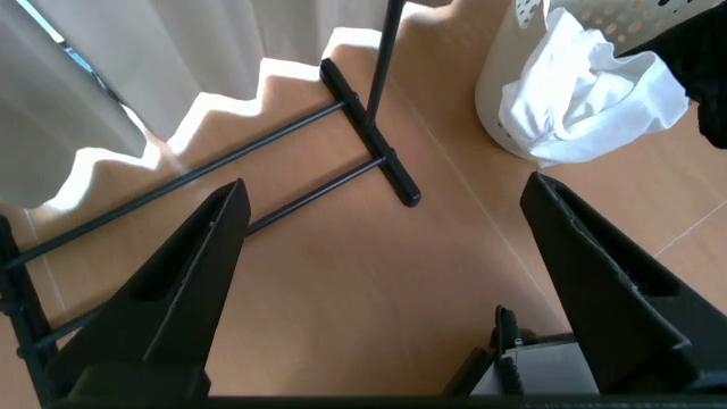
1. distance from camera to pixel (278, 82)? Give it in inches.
Somewhere near 35.1 inches.
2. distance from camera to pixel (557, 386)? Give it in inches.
Somewhere near 19.2 inches.
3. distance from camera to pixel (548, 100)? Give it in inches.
Somewhere near 21.8 inches.
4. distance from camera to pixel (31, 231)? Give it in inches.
Somewhere near 28.7 inches.
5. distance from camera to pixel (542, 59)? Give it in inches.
Somewhere near 21.4 inches.
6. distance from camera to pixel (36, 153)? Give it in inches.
Somewhere near 26.3 inches.
